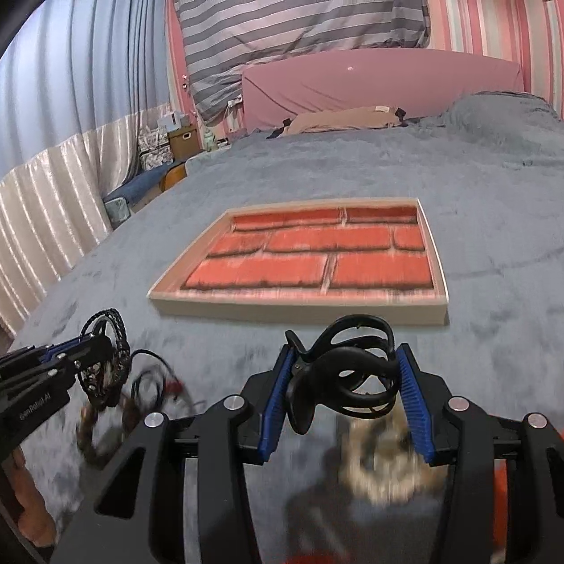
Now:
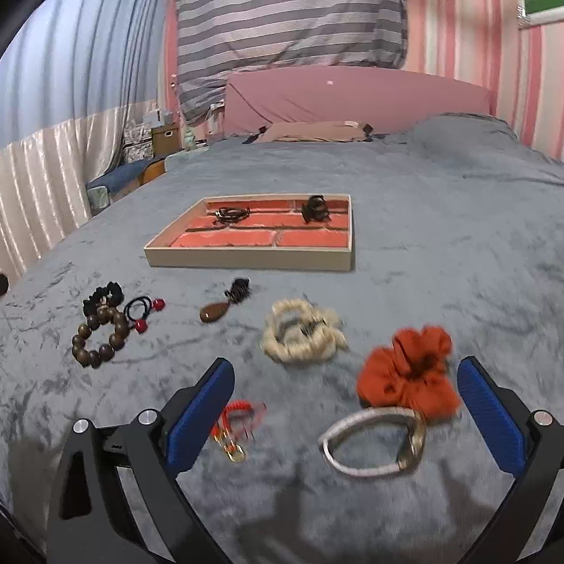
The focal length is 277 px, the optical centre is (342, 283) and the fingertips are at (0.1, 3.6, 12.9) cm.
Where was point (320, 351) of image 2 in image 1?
[431, 480]
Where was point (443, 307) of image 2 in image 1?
out of view
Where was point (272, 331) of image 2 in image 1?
[357, 452]
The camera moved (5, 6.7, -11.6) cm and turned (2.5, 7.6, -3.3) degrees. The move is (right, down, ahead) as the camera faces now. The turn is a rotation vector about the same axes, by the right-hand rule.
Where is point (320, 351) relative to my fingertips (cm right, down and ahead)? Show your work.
Match in image 1: (431, 480)
Lens distortion: too large to triangulate
Depth by eye ≈ 24.8 cm
Right of the camera ≈ -2.1 cm
Down from the camera ≈ 6.2 cm
From the fingertips = (right, down, depth) − fingertips = (-2.1, 6.2, 24.8) − (0.1, 3.6, 12.9) = (-2.2, 2.6, 11.9) cm
Between the fingers? no
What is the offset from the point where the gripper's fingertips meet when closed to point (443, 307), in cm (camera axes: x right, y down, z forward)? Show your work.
Match in image 1: out of view, so can't triangulate
Depth by eye ≈ 31.8 cm
Right of the camera ≈ 12.1 cm
Down from the camera ≈ 2.8 cm
From the fingertips = (right, down, depth) − fingertips = (12.1, 2.8, 31.8) − (0.1, 3.6, 12.9) = (12.0, -0.8, 18.9) cm
Between the fingers? no
